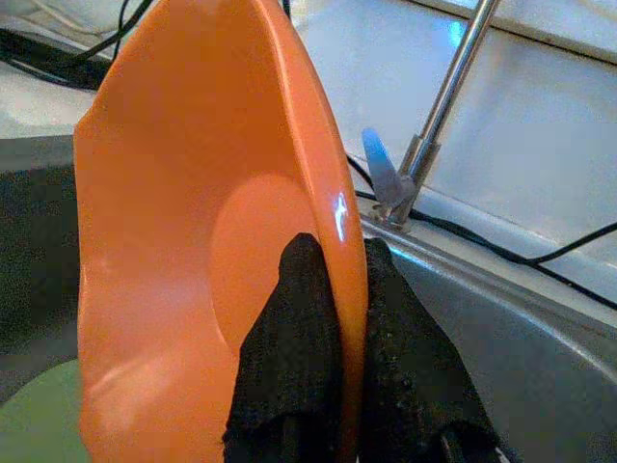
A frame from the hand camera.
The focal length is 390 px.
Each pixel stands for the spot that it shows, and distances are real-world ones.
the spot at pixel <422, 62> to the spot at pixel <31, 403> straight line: 0.445m
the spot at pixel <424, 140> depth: 0.348m
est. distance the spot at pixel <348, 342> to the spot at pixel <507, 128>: 0.380m
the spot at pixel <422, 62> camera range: 0.383m
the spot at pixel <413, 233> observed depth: 0.389m
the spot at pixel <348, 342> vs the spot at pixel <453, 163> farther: the spot at pixel <453, 163>
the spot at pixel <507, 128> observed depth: 0.373m
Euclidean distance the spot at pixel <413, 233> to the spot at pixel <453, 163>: 0.089m
